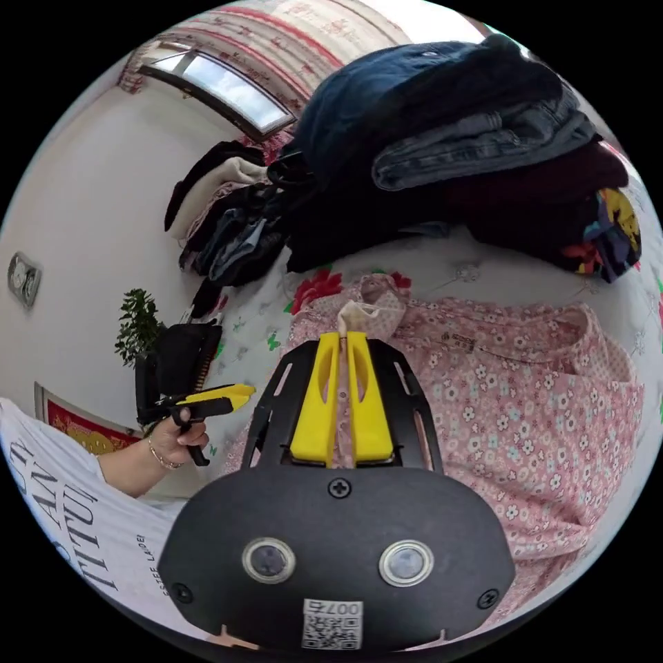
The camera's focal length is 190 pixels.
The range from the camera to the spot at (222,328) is 61.8 centimetres.
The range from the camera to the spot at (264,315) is 48.0 centimetres.
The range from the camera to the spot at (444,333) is 19.3 centimetres.
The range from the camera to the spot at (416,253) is 27.4 centimetres.
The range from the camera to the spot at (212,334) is 57.4 centimetres.
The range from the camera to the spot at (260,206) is 44.3 centimetres.
